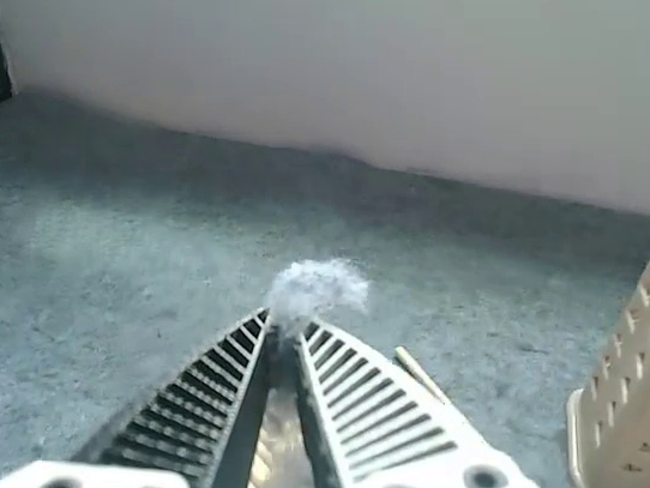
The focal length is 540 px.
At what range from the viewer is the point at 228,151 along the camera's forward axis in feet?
1.660

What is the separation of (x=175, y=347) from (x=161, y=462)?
23.6cm

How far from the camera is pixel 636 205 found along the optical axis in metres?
0.463

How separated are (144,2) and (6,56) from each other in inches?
7.56

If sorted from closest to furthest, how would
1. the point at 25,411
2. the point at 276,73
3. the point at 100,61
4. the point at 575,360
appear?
the point at 25,411 < the point at 575,360 < the point at 276,73 < the point at 100,61

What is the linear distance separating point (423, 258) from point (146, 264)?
195 millimetres

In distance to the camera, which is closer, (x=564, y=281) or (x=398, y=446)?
(x=398, y=446)

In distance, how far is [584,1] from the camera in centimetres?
38.8

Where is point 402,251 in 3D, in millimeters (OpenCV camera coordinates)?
(56, 5, 397)

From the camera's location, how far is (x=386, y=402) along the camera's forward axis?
96 millimetres

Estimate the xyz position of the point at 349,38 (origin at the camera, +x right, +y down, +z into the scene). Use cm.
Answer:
(2.1, -17.2, 45.1)

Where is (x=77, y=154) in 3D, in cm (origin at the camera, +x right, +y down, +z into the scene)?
(-22.5, -8.2, 48.6)

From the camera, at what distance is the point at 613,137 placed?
43.8cm

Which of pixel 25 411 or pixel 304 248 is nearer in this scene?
pixel 25 411

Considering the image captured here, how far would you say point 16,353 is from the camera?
0.300 meters

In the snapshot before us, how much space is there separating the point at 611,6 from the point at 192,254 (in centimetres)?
34.4

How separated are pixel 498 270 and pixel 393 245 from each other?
2.95 inches

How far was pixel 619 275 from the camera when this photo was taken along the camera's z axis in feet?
1.273

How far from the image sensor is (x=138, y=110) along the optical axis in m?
0.554

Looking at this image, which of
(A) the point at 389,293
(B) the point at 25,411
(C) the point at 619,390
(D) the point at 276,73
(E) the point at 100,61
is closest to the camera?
(C) the point at 619,390

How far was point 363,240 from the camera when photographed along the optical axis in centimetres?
40.5

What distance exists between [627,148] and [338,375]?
42.3 centimetres

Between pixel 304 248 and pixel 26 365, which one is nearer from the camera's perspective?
pixel 26 365
